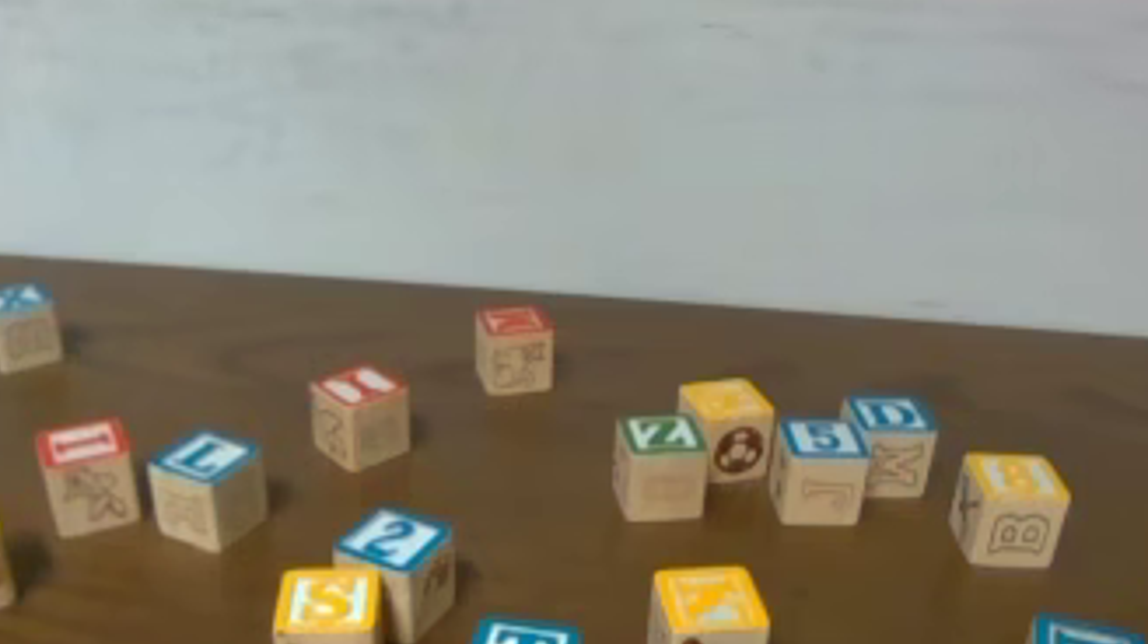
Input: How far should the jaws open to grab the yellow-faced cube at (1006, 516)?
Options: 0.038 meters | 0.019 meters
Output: 0.038 meters
